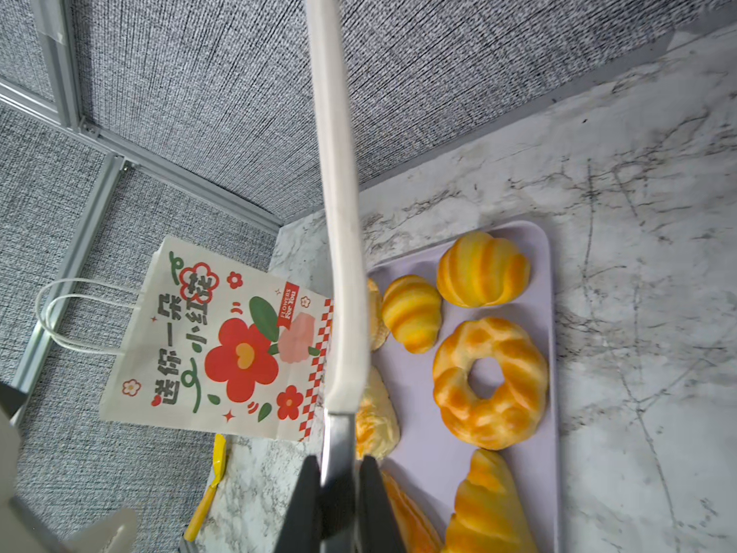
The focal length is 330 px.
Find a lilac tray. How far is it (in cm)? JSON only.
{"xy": [430, 460], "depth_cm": 33.0}
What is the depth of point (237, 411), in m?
0.45
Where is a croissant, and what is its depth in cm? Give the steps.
Location: (483, 267)
Endpoints: (483, 232), (483, 306)
Size in the image = 306 - 232 = 74 px
Physical size ≈ 6.5 cm
Distance from the camera = focal length * physical size / size in the image = 330 * 6.5 / 74 = 29.0 cm
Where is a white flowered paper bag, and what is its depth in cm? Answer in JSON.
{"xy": [218, 365], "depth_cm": 44.1}
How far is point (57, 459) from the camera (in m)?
0.68
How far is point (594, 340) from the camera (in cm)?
25.1
